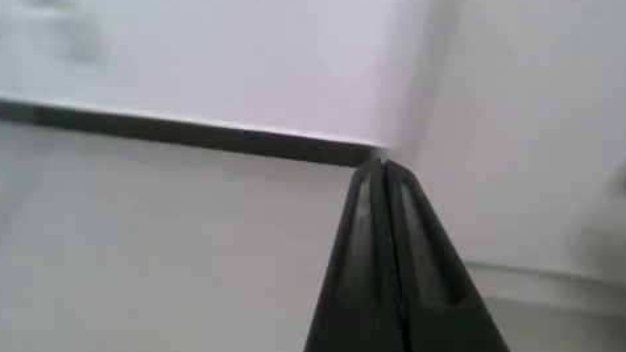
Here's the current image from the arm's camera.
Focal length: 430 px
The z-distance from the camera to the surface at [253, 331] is 64.7 centimeters.
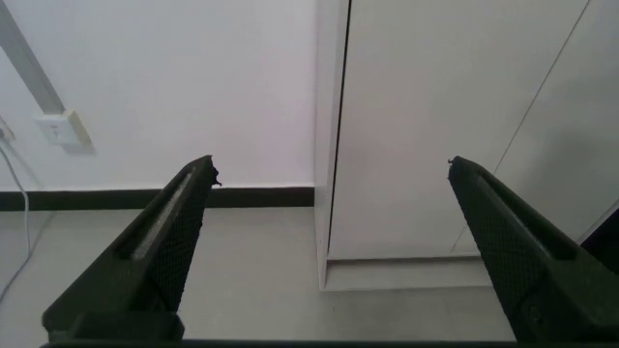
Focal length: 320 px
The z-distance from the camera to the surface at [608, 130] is 37.5 centimeters.
